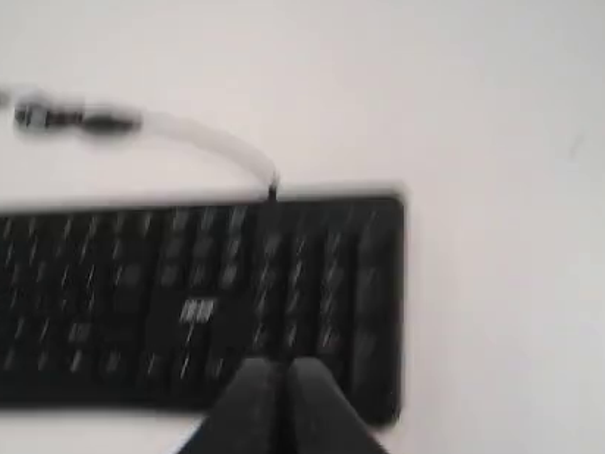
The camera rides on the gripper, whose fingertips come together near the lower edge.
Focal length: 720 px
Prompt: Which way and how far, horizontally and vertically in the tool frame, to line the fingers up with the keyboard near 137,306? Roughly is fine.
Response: left by 0.08 m, down by 0.11 m

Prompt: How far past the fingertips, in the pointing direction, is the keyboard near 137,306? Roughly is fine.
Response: approximately 0.28 m

